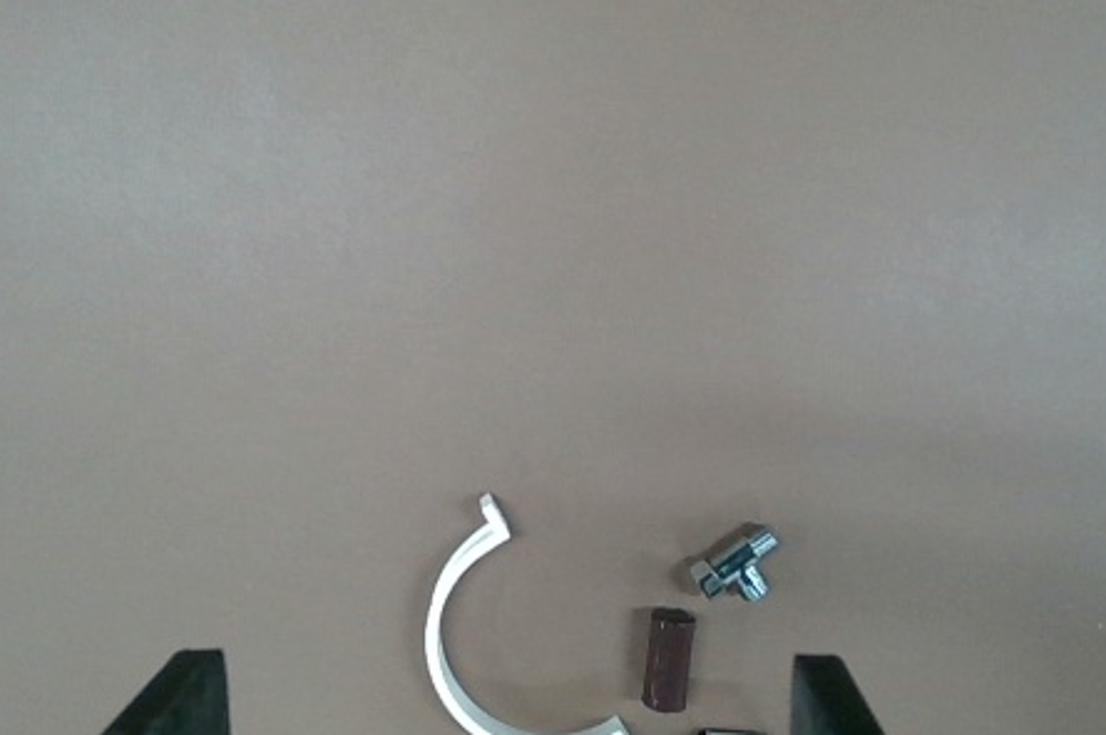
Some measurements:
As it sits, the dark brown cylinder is 2.4 centimetres tall.
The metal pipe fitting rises 1.8 centimetres from the table.
